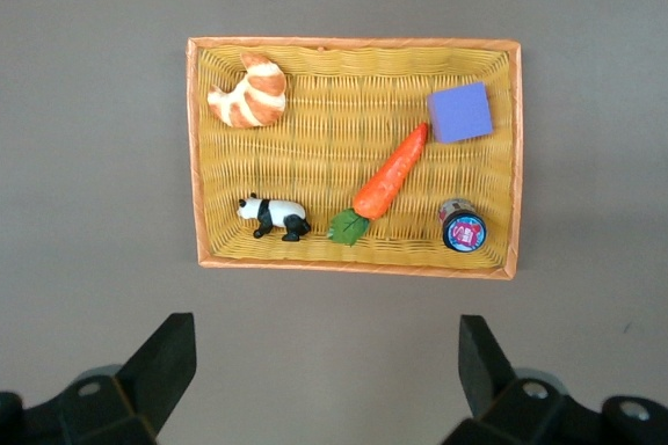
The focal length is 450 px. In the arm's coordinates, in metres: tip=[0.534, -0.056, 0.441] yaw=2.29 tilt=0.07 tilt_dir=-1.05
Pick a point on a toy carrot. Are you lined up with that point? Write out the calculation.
Toy carrot: at (372, 201)
Spot straight below the gripper: (369, 197)
Gap right in the image ≈ 0.005 m
Gap up in the image ≈ -0.005 m
Image right, in the arm's axes = (cos(yaw), sin(yaw)) = (cos(2.29), sin(2.29)) = (-0.659, 0.752)
Image up, in the arm's axes = (-sin(yaw), cos(yaw)) = (-0.752, -0.659)
Move = gap right × image right + gap up × image up = 0.005 × (-0.659, 0.752) + (-0.005) × (-0.752, -0.659) = (0.000, 0.007) m
New position = tip + move = (0.534, -0.056) + (0.000, 0.007) = (0.534, -0.049) m
Distance to move = √(0.000² + 0.007²) = 0.007 m
Lined up (within 0.02 m)? 0.007 < 0.02, so yes
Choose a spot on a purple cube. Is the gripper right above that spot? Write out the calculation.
Purple cube: at (458, 109)
Spot straight below the gripper: (369, 197)
Gap right in the image ≈ 0.106 m
Gap up in the image ≈ 0.106 m
Image right, in the arm's axes = (cos(yaw), sin(yaw)) = (cos(2.29), sin(2.29)) = (-0.659, 0.752)
Image up, in the arm's axes = (-sin(yaw), cos(yaw)) = (-0.752, -0.659)
Move = gap right × image right + gap up × image up = 0.106 × (-0.659, 0.752) + 0.106 × (-0.752, -0.659) = (-0.150, 0.010) m
New position = tip + move = (0.534, -0.056) + (-0.150, 0.010) = (0.384, -0.046) m
Distance to move = √((-0.150)² + 0.010²) = 0.150 m
Lined up (within 0.02 m)? 0.150 ≥ 0.02, so no
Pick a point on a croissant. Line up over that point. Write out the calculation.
Croissant: at (256, 102)
Spot straight below the gripper: (369, 197)
Gap right in the image ≈ -0.136 m
Gap up in the image ≈ 0.119 m
Image right, in the arm's axes = (cos(yaw), sin(yaw)) = (cos(2.29), sin(2.29)) = (-0.659, 0.752)
Image up, in the arm's axes = (-sin(yaw), cos(yaw)) = (-0.752, -0.659)
Move = gap right × image right + gap up × image up = -0.136 × (-0.659, 0.752) + 0.119 × (-0.752, -0.659) = (0.000, -0.181) m
New position = tip + move = (0.534, -0.056) + (0.000, -0.181) = (0.534, -0.237) m
Distance to move = √(0.000² + (-0.181)²) = 0.181 m
Lined up to begin with (within 0.02 m)? 0.181 ≥ 0.02, so no
